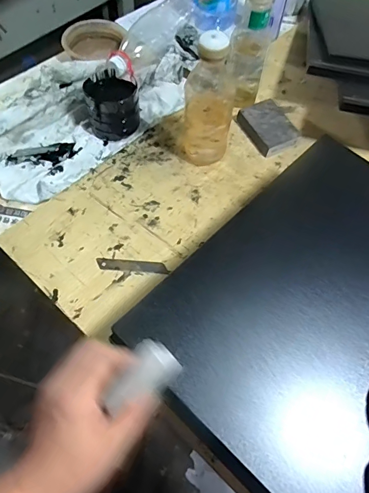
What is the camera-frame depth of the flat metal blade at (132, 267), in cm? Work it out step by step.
Opposite edges: (97, 264), (167, 269)
Physical span parallel to the image plane ≈ 10.0 cm
Apparent span = √((167 - 97)² + (269 - 264)²) = 70 px
Focal length ≈ 390 px
Distance from the camera = focal length × physical span / apparent span = 390 × 10.0 / 70 = 55.7 cm
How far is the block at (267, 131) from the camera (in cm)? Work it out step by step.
Opposite edges: (252, 105), (283, 149)
Physical span parallel to the image plane ≈ 9.5 cm
Apparent span = √((283 - 252)² + (149 - 105)²) = 54 px
Distance from the camera = focal length × physical span / apparent span = 390 × 9.5 / 54 = 68.6 cm
